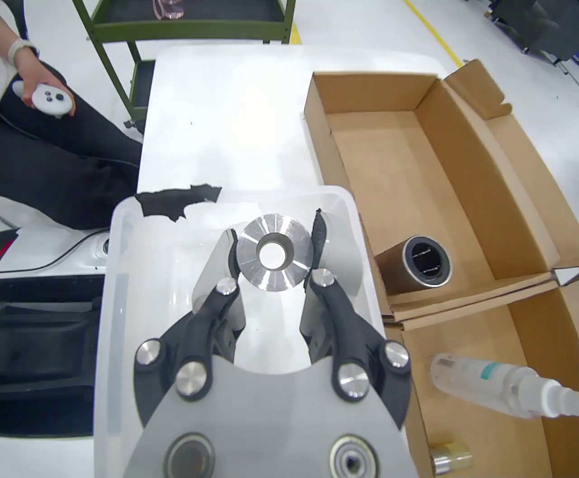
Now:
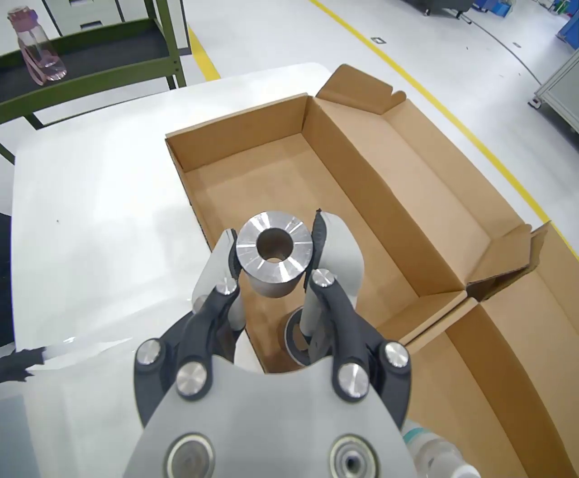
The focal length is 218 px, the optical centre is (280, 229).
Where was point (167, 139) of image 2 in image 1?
[315, 76]
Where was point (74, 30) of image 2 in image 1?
out of view
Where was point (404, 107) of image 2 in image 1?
[507, 121]
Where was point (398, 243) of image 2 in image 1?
[491, 226]
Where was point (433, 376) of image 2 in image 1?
[494, 350]
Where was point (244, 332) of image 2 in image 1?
hidden
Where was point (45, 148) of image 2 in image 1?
[186, 62]
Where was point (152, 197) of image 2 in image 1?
[276, 127]
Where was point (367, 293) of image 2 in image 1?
[451, 261]
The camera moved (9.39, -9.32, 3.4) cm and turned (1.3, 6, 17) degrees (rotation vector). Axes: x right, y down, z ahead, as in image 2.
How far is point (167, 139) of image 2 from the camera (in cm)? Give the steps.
Match in image 1: (315, 76)
Lens distortion: small
Corrected for the turn = (315, 76) rotated by (-1.3, -6, -17) degrees = (247, 83)
Shift in x = 247 − 167 = 80 px
Pixels from centre = 247 − 280 = -33 px
Depth = (focal length × move right − pixels from centre × move ahead) ÷ shift = (218 × 9.39 − (-33) × 3.4) ÷ 80 = (2047.02 − (-112.2)) ÷ 80 = 2159.22 ÷ 80 = 27.0 cm
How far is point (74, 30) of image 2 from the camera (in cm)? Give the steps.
Match in image 1: out of view, so can't triangulate
Depth by eye ≈ 103.1 cm
